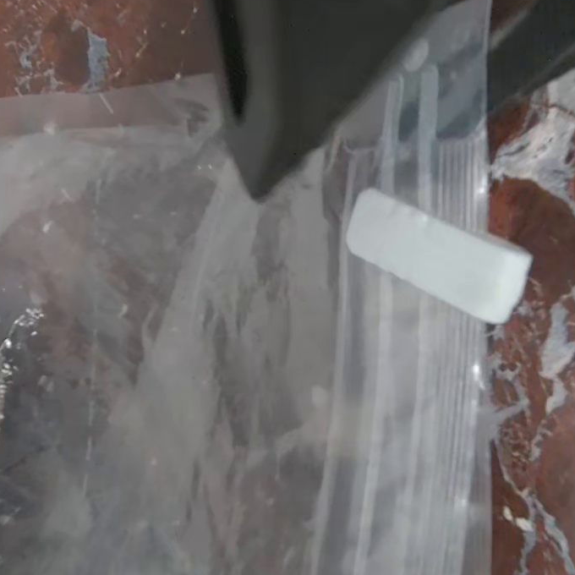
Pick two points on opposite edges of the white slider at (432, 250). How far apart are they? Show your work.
True size ~ 4.8 cm
Opposite edges: (352, 210), (522, 295)
Size in the image = sqrt((522 - 352)**2 + (295 - 210)**2) = 190 px
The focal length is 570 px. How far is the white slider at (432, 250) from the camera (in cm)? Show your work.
Depth = focal length * true size / size in the image = 570 * 4.8 / 190 = 14.4 cm
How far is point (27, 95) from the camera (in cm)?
18.6
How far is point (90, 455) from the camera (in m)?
0.173
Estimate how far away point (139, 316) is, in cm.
17.0
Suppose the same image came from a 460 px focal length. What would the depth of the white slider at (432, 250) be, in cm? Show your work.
Depth = focal length * true size / size in the image = 460 * 4.8 / 190 = 11.6 cm
